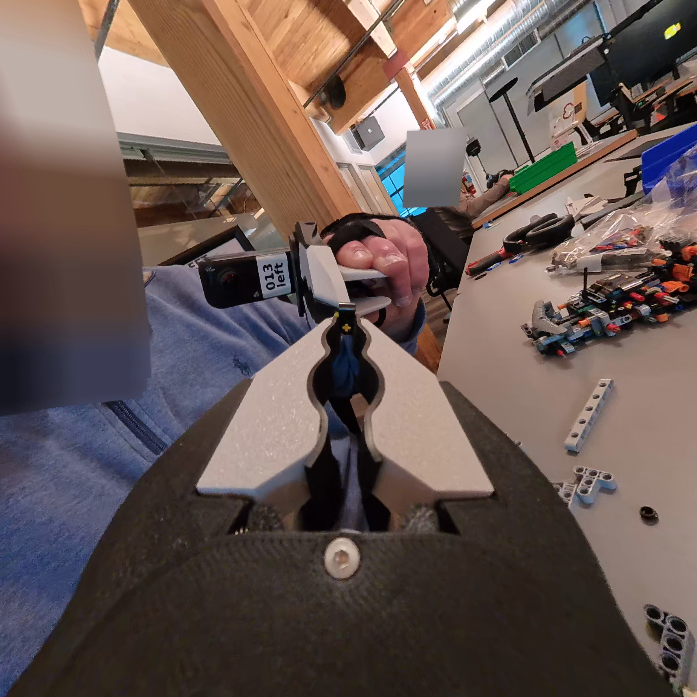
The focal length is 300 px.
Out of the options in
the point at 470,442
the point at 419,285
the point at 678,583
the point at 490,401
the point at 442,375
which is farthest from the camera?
the point at 442,375

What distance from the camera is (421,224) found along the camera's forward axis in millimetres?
1109

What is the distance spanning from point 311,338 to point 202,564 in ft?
0.249

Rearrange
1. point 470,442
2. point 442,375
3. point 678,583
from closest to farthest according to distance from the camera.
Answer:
point 470,442 → point 678,583 → point 442,375

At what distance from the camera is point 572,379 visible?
307mm

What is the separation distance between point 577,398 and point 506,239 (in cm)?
69.5

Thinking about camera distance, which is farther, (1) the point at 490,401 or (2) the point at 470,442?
(1) the point at 490,401

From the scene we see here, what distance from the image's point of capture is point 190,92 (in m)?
0.726

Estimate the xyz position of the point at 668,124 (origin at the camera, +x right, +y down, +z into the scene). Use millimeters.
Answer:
(3411, -2388, 3256)

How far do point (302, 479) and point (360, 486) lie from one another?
0.311m

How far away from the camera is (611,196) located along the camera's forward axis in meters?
0.803

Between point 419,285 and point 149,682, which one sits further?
point 419,285

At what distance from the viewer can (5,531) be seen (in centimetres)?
17.4

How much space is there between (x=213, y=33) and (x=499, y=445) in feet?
3.155

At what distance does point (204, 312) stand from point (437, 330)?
2.616 metres

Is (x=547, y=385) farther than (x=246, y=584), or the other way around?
(x=547, y=385)

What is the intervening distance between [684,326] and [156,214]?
4429 mm

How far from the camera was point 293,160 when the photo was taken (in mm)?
709

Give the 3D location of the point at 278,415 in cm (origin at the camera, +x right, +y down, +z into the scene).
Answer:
(-1.9, 1.8, 8.1)

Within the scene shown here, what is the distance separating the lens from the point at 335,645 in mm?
41

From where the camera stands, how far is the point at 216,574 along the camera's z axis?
4.7 centimetres

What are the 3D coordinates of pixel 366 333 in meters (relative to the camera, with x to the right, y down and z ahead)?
(0.007, -0.006, 0.117)

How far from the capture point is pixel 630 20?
14.495 ft
